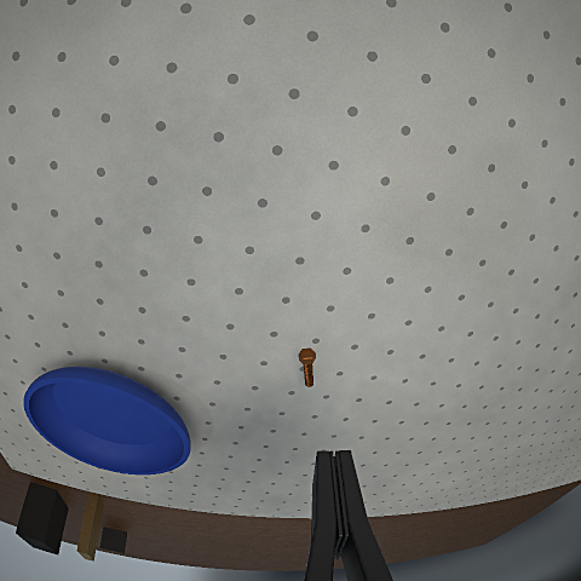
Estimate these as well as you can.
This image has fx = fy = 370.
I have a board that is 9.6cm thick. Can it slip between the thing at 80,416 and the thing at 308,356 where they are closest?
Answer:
no
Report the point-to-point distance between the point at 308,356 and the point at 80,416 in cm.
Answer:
13.1cm
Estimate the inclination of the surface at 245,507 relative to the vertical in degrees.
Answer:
90 deg
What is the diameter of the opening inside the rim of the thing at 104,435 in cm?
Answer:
8.3cm
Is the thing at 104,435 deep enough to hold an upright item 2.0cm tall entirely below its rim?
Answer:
no
